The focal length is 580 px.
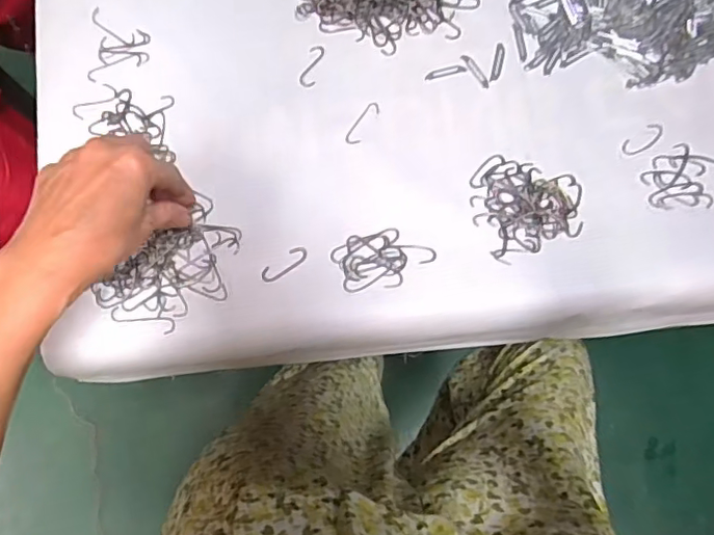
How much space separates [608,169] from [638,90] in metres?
0.07

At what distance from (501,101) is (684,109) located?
5.48 inches

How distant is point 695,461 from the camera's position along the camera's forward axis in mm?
1268

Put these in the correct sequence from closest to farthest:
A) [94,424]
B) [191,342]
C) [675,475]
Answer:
[191,342] → [94,424] → [675,475]

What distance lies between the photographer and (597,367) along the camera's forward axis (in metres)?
1.34

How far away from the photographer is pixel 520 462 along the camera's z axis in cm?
55.4

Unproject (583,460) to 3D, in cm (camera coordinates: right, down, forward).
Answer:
(21.1, 18.3, 58.5)

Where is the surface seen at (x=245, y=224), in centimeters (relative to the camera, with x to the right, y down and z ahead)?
(-8.6, -3.3, 43.6)

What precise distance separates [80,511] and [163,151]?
997 millimetres

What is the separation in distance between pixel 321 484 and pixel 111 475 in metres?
0.84

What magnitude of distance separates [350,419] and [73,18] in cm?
45.6

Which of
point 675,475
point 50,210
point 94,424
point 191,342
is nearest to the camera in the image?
point 50,210

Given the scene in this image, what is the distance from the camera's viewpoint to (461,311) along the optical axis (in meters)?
0.44

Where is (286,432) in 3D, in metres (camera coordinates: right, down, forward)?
(-0.066, 0.151, 0.528)

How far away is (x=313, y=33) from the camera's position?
473mm

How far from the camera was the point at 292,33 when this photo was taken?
47.1 centimetres

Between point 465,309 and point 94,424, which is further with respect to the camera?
point 94,424

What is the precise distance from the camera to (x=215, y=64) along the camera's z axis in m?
0.46

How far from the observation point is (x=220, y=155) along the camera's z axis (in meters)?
0.44

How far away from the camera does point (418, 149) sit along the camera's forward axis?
1.511ft

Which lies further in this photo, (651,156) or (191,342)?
(651,156)

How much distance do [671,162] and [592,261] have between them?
0.344 feet

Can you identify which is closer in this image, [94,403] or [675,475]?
[94,403]
